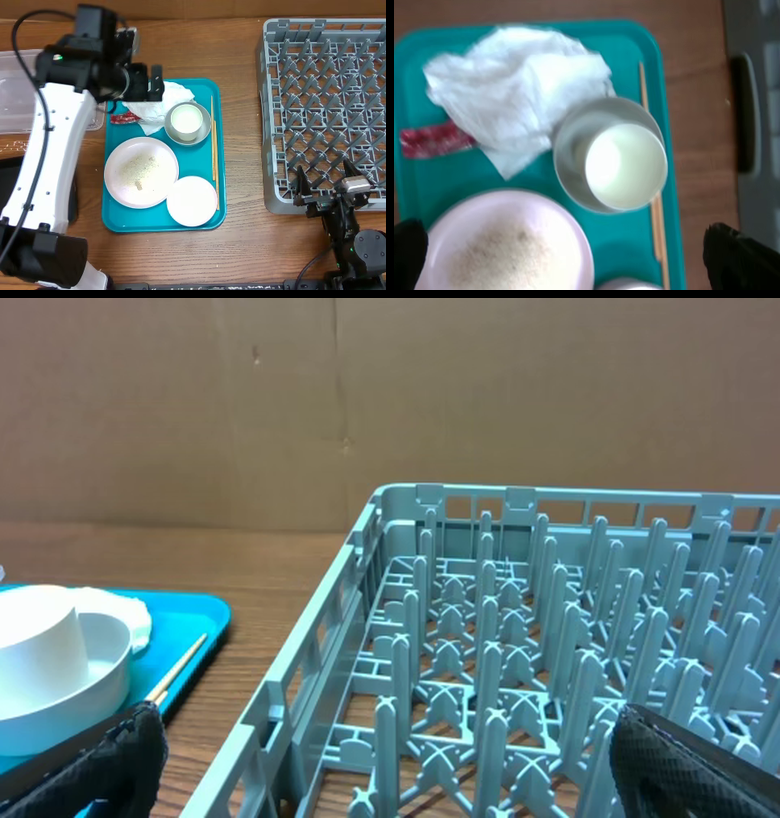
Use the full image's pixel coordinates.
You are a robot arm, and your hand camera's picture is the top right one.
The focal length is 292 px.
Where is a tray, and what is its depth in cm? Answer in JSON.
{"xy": [624, 45], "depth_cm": 34.6}
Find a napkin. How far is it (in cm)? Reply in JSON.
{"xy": [514, 94], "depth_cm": 31.3}
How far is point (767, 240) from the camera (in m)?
0.346
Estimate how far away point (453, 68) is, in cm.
29.9
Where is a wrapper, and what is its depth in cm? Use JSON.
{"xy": [437, 139], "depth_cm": 29.6}
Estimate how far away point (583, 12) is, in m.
0.340
